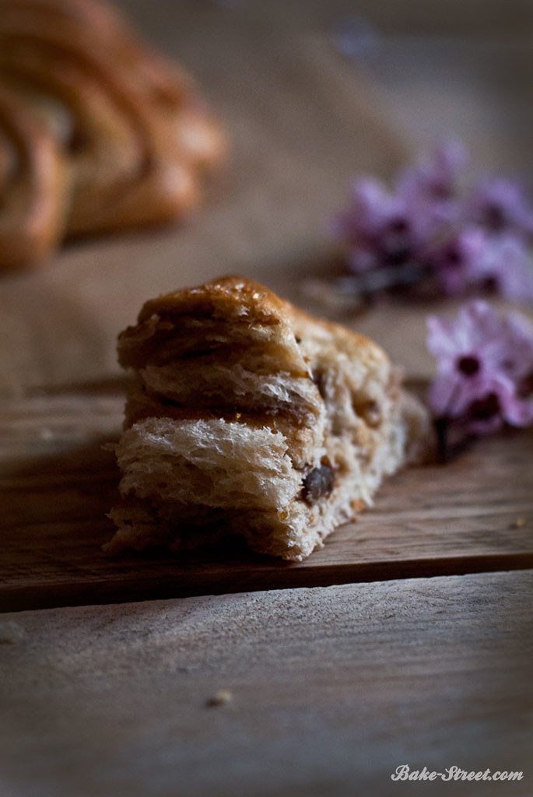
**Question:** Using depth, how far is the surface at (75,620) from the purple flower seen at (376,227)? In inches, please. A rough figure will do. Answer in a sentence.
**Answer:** From the surface at (75,620) to the purple flower seen at (376,227) it is 7in.

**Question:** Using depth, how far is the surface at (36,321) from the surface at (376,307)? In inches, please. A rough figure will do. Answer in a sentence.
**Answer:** From the surface at (36,321) to the surface at (376,307) it is 4in.

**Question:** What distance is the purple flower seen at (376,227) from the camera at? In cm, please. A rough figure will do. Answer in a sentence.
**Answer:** Looking through the camera, the purple flower seen at (376,227) is about 39cm away.

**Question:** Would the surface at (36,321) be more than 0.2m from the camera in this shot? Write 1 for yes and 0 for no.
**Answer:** 1

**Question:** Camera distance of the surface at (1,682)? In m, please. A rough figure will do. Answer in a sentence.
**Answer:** Relative to the camera, the surface at (1,682) sits at a depth of 0.25m.

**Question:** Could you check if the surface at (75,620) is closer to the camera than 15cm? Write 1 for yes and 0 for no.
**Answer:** 0

